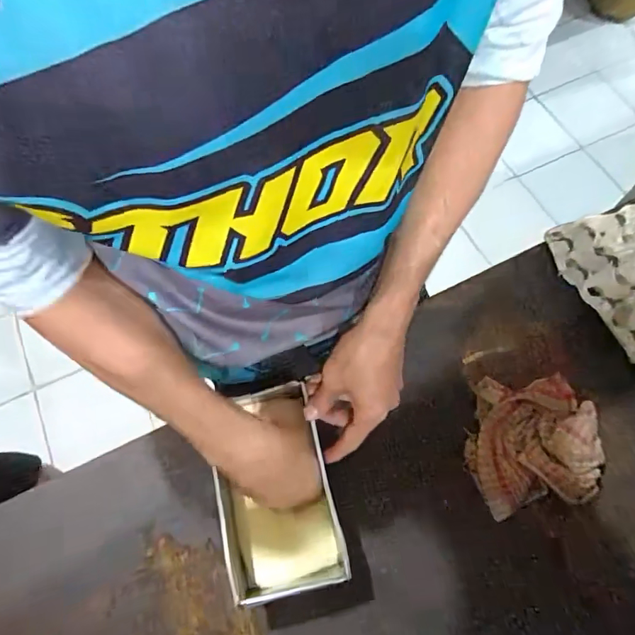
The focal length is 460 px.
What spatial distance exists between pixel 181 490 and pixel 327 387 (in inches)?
9.14

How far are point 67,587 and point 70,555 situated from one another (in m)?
0.032

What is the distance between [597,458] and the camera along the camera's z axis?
19.90 inches

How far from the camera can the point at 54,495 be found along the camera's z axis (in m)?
0.545

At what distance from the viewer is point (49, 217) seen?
0.236m

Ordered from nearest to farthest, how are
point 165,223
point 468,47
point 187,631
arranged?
point 165,223 < point 468,47 < point 187,631

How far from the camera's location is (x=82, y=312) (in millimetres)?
374

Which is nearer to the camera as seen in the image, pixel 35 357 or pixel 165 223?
pixel 165 223

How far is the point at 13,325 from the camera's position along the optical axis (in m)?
1.429

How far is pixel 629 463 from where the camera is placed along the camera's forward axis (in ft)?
1.779

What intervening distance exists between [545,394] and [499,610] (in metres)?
0.243

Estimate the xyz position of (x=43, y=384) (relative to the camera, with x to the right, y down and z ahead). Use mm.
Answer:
(-798, 195, 1326)

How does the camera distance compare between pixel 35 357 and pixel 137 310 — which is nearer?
pixel 137 310

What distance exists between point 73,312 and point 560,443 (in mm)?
513

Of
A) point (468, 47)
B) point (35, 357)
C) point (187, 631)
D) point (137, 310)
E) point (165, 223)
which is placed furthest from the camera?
point (35, 357)

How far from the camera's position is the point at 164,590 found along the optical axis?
0.501 meters

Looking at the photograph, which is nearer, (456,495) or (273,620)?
(273,620)

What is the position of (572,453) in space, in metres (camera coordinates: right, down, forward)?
(0.284, 0.151, 0.505)

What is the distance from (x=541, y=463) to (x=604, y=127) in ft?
5.603

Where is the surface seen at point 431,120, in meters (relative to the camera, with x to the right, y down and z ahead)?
(0.083, -0.143, 0.330)

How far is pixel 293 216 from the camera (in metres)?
0.308

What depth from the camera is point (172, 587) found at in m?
0.501

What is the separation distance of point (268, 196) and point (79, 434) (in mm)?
1241
